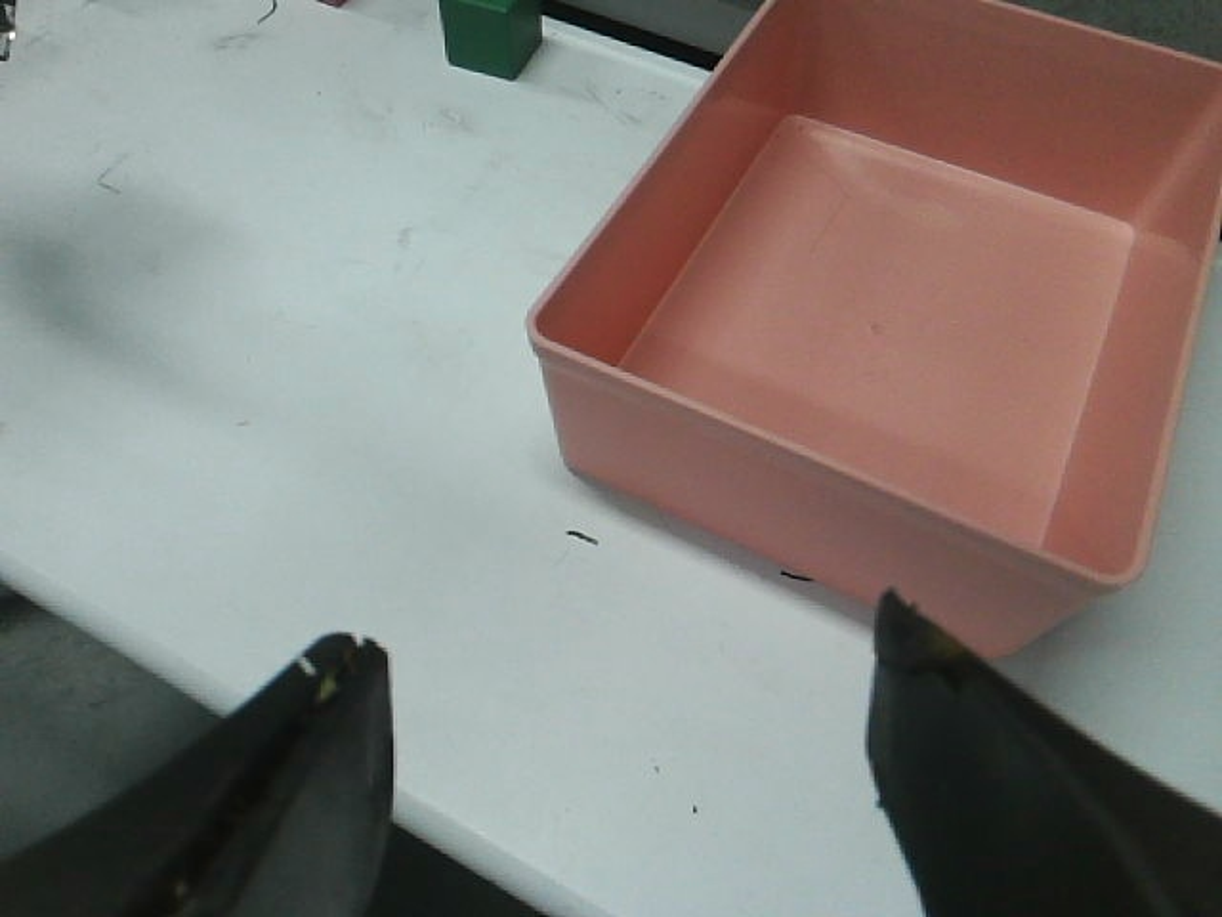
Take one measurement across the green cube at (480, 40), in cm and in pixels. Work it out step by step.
Physical span ≈ 6.3 cm
Edges: (445, 40), (541, 40)
Span in the image = 541 − 445 = 96 px
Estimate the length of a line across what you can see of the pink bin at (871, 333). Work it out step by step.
Physical span ≈ 23.7 cm
Edges: (606, 218), (1183, 382)
Span in the image = √((1183 − 606)² + (382 − 218)²) = 600 px
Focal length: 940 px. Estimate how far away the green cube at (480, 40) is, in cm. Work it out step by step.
Depth = focal length × physical span / span in the image = 940 × 6.3 / 96 = 61.7 cm
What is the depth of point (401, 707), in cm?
38.8
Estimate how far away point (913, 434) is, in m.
0.462
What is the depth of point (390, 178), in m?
0.566
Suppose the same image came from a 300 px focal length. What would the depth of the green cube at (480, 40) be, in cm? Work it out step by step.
Depth = focal length × physical span / span in the image = 300 × 6.3 / 96 = 19.7 cm
